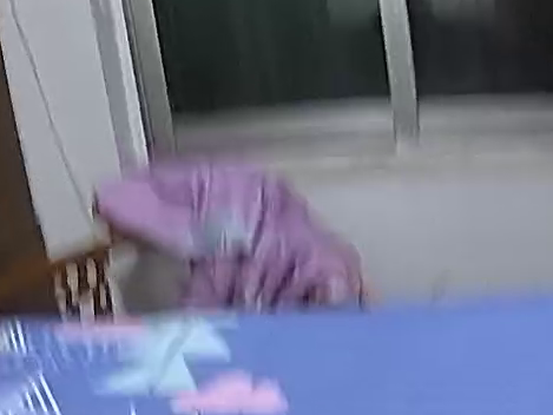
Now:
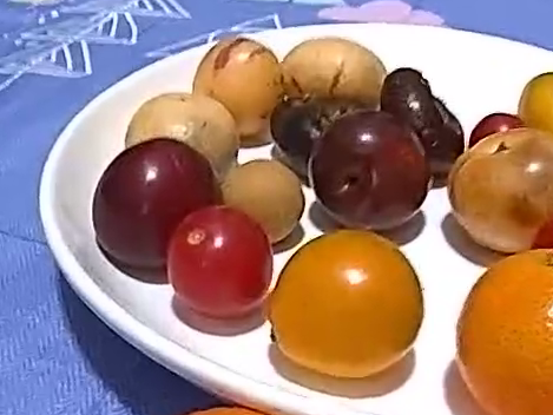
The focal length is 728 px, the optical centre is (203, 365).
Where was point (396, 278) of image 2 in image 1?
out of view
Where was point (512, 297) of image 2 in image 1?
out of view
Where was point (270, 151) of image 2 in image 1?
out of view
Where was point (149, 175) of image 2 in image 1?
out of view
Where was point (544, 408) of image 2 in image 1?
out of view
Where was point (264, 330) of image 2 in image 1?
out of view
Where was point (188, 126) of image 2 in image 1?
out of view
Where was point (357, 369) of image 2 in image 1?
out of view
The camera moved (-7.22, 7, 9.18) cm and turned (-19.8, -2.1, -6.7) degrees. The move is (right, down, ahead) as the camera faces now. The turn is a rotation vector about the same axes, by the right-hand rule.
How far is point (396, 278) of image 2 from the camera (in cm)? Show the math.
Same point in image 1: out of view, so can't triangulate
Depth by eye ≈ 16.8 cm
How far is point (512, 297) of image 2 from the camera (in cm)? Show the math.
Same point in image 1: out of view, so can't triangulate
Depth by eye ≈ 15.3 cm
